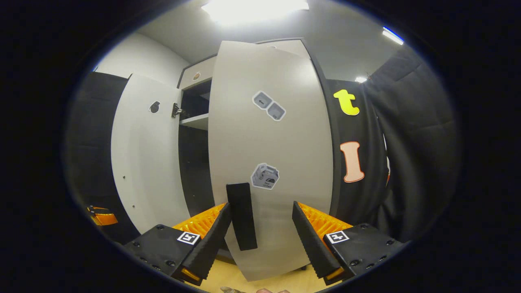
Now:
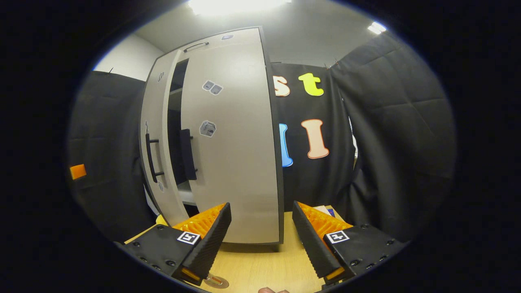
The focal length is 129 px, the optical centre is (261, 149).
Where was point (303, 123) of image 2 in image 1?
[341, 146]
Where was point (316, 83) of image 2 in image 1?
[352, 100]
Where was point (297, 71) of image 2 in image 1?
[332, 87]
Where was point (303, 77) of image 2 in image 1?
[338, 95]
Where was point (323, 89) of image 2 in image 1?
[358, 108]
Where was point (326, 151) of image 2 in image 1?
[362, 175]
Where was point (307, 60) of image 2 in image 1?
[335, 74]
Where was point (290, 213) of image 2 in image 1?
hidden
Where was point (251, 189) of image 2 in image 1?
hidden
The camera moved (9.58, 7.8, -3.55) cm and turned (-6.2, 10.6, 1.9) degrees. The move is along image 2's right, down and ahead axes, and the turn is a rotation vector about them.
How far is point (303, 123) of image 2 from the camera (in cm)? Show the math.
Match in image 1: (341, 146)
Lens distortion: too large to triangulate
Depth by eye ≈ 86.2 cm
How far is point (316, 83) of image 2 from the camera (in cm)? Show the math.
Match in image 1: (352, 100)
Lens distortion: too large to triangulate
Depth by eye ≈ 88.5 cm
